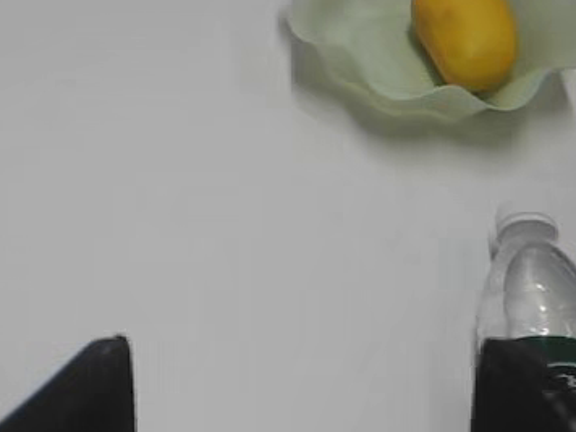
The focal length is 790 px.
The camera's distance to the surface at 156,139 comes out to 19.2 inches.
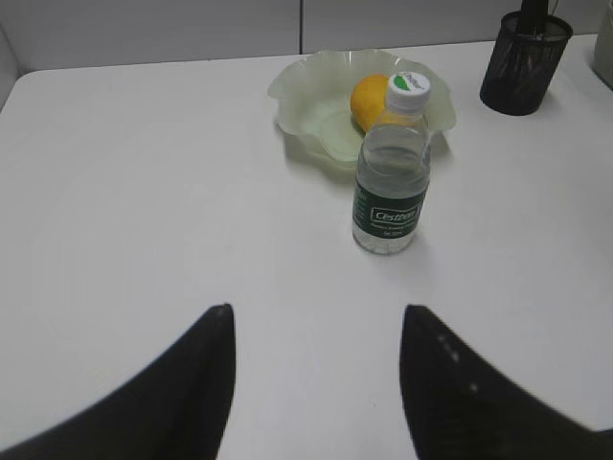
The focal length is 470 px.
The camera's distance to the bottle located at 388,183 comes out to 15.0 inches.
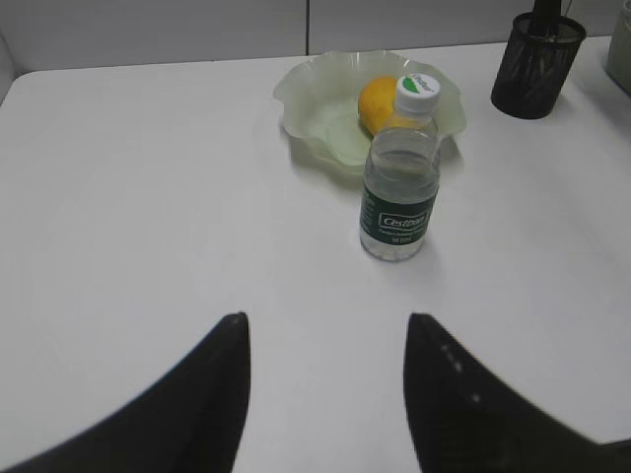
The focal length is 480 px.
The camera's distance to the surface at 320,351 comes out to 15.1 inches.
